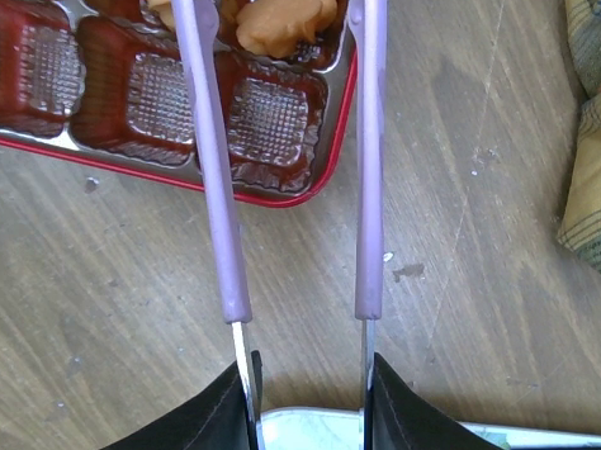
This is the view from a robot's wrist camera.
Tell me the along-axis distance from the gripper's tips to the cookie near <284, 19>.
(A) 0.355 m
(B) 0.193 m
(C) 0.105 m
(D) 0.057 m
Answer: C
